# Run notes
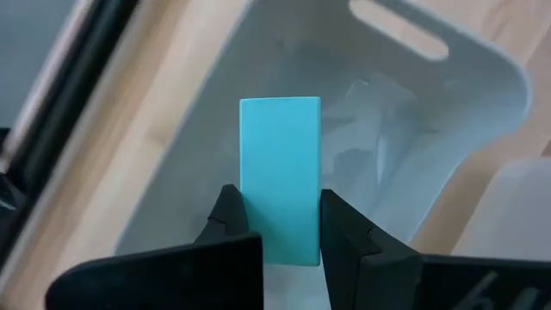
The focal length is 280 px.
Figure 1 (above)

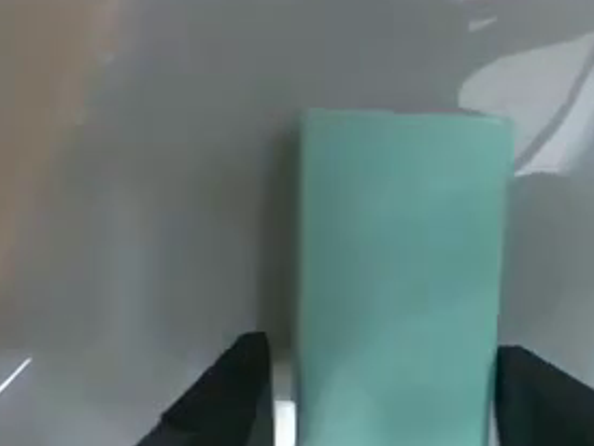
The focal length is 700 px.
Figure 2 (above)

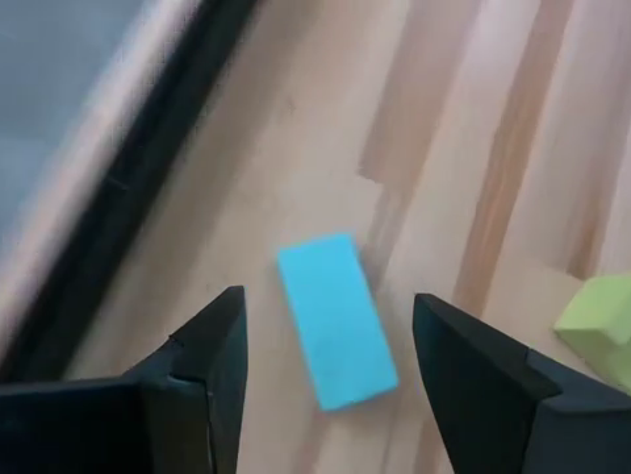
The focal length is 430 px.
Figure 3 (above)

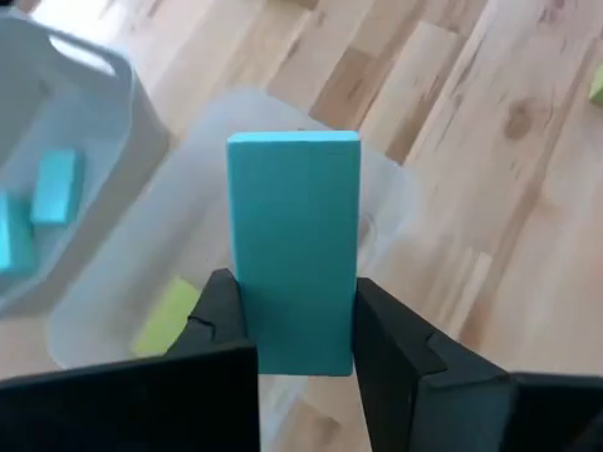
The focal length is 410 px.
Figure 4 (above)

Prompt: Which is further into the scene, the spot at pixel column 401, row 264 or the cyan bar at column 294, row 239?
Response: the spot at pixel column 401, row 264

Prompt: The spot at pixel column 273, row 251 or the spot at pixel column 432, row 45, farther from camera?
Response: the spot at pixel column 432, row 45

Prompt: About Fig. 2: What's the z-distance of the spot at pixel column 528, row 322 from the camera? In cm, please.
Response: approximately 11.4 cm

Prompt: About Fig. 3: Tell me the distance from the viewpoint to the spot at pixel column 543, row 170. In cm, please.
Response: approximately 19.7 cm

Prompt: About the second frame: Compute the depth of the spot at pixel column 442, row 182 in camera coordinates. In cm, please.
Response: approximately 9.7 cm

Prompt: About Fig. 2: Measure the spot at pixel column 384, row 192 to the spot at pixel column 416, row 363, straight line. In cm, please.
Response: approximately 2.5 cm

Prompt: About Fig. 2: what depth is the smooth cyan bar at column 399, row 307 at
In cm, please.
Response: approximately 9.9 cm

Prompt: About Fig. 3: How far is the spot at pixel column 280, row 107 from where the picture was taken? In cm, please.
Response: approximately 19.1 cm

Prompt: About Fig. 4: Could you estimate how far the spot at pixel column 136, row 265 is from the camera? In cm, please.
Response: approximately 31.3 cm

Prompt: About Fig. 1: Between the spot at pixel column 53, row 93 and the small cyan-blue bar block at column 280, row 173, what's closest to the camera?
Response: the small cyan-blue bar block at column 280, row 173

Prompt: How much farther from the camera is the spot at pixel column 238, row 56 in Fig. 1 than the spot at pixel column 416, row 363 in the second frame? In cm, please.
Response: 6.4 cm

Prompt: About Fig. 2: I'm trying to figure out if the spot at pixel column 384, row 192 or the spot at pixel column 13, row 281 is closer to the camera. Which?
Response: the spot at pixel column 384, row 192

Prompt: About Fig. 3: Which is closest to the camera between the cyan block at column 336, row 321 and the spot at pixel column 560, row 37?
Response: the cyan block at column 336, row 321

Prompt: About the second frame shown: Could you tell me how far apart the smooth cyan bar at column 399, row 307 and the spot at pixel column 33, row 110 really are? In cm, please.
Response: approximately 6.3 cm

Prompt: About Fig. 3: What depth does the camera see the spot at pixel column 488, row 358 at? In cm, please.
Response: approximately 6.9 cm

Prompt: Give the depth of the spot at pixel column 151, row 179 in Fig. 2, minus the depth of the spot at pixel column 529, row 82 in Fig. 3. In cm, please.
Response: -9.1 cm

